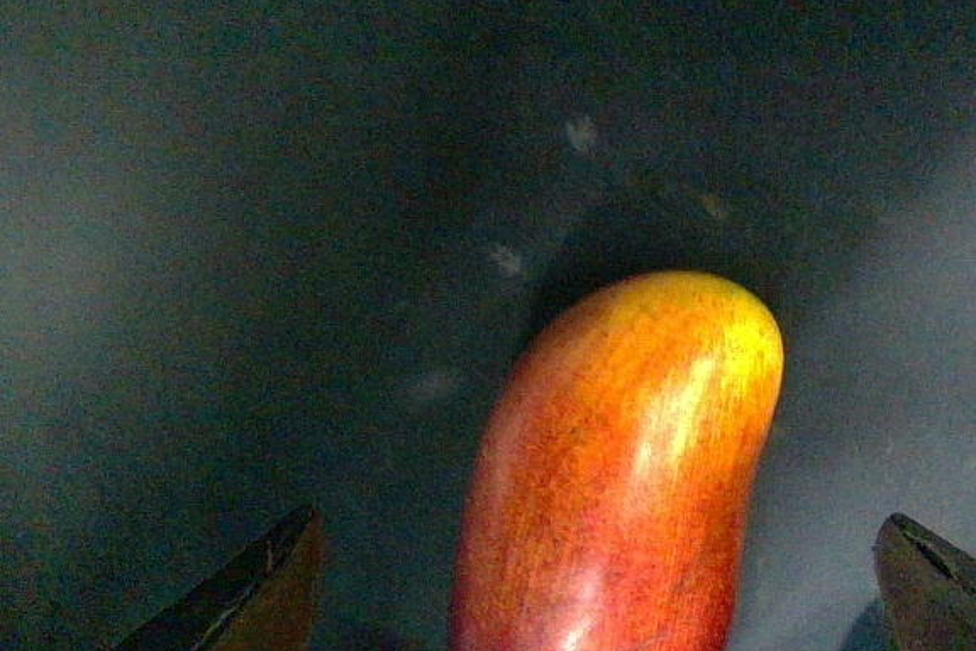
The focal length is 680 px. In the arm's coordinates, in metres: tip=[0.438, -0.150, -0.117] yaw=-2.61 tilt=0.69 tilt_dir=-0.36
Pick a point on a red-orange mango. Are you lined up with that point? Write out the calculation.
Red-orange mango: pixel (610, 519)
Where the gripper would land, going straight down: (649, 507)
Error right in the picture: about -0.006 m
Error up in the picture: about -0.003 m
Picture right, in the arm's axes = (cos(yaw), sin(yaw)) = (cos(-2.61), sin(-2.61)) = (-0.862, -0.507)
Picture up, in the arm's axes = (-sin(yaw), cos(yaw)) = (0.507, -0.862)
Move = error right * picture right + error up * picture up = -0.006 * (-0.862, -0.507) + (-0.003) * (0.507, -0.862) = (0.004, 0.006) m
Target = tip + move = (0.438, -0.150) + (0.004, 0.006) = (0.442, -0.144) m
Distance to move = sqrt(0.004^2 + 0.006^2) = 0.007 m
Lined up (within 0.02 m)? 0.007 < 0.02, so yes
